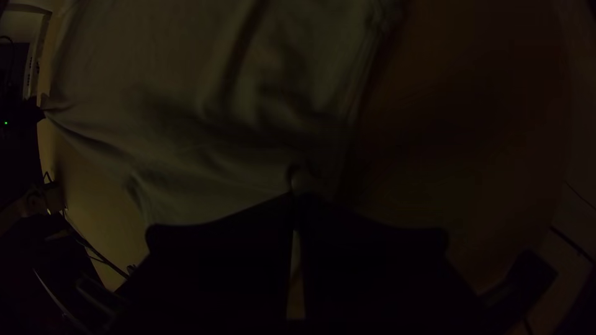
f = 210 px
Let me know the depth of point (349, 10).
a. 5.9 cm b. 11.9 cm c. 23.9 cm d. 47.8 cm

b

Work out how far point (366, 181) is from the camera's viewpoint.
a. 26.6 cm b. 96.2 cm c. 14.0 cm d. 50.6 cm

c

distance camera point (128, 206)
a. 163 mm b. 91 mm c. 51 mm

a

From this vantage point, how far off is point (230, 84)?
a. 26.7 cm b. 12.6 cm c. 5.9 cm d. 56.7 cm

b

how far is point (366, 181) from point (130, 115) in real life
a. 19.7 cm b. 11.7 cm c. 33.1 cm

a

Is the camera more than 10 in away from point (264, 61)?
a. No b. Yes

a

